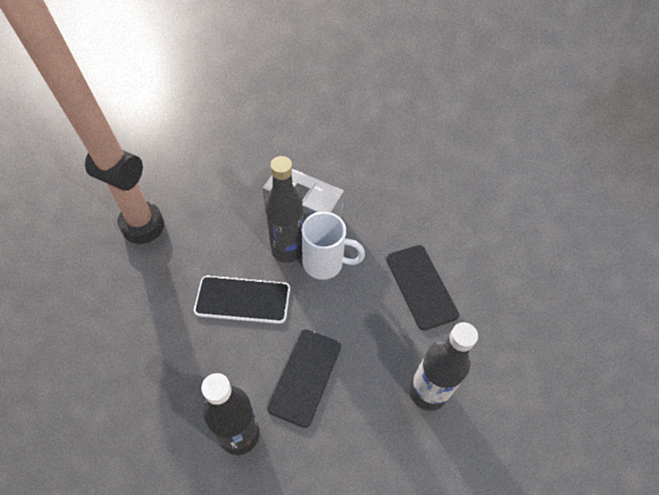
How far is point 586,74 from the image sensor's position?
123.2 cm

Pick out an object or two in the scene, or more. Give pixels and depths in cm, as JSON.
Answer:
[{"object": "phone", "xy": [304, 379], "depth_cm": 82.2}, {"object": "bottle", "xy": [229, 415], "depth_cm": 63.1}]

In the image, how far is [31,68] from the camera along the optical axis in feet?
3.890

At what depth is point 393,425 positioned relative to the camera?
2.616ft

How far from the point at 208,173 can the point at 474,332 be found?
63.3 centimetres

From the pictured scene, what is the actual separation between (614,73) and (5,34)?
1438 millimetres

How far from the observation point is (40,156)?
1.053 meters

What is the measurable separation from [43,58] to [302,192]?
1.449ft

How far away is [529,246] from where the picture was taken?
38.38 inches

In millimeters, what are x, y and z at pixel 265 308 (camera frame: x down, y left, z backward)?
(103, 107, -883)

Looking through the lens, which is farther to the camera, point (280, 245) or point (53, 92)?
point (280, 245)

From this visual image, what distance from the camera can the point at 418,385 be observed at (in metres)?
0.767

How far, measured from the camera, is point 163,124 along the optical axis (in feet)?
3.638

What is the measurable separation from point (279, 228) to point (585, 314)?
542mm

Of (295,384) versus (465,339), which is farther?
(295,384)

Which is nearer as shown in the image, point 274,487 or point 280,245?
point 274,487

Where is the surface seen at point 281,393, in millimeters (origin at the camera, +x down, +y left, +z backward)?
(224, 74, -809)

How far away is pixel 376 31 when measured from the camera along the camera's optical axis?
4.239 feet
